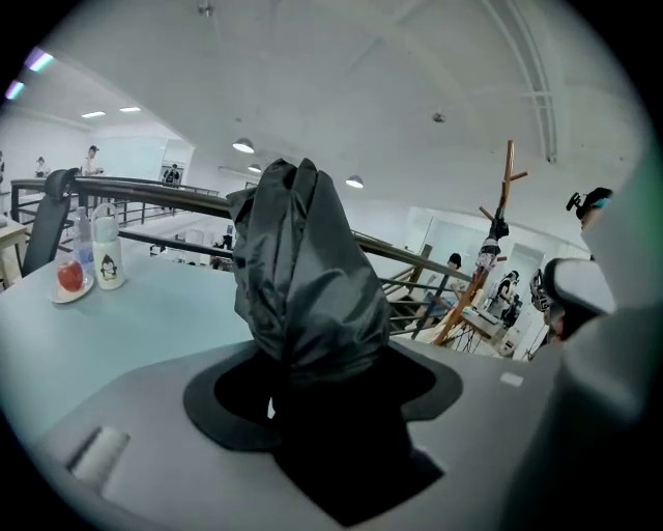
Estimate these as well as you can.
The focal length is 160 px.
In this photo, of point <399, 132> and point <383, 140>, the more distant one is point <383, 140>.
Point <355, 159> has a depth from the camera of 441 cm.
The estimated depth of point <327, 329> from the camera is 9 cm.
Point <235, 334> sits 33 cm from the camera.
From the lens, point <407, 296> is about 324 cm away.
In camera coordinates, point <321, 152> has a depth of 457 cm.
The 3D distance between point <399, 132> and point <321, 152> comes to 266 cm.
